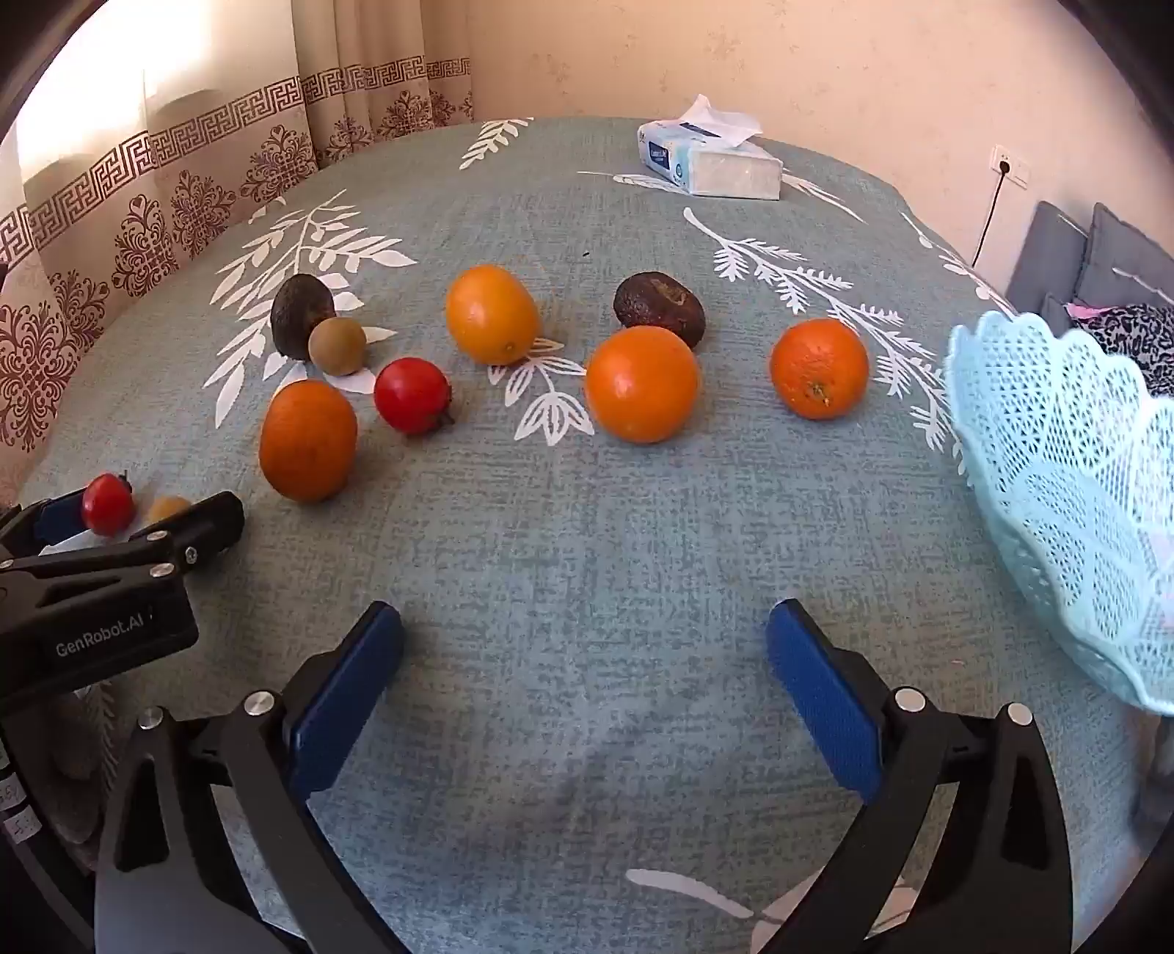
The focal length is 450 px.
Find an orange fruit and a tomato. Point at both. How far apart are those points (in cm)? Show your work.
Orange fruit: at (642, 382), depth ≈ 13.5 cm
Tomato: at (413, 392), depth ≈ 14.3 cm
Difference across the image ≈ 7.5 cm
Depth difference = 14.3 - 13.5 = 0.8 cm
Total distance = √(difference across the image² + depth difference²) = √(7.5² + 0.8²) = 7.5 cm
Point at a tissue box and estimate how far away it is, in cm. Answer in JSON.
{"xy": [687, 153], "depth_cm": 28.2}
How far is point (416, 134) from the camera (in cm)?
45.1
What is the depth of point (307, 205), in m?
0.35
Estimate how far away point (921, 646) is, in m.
0.10
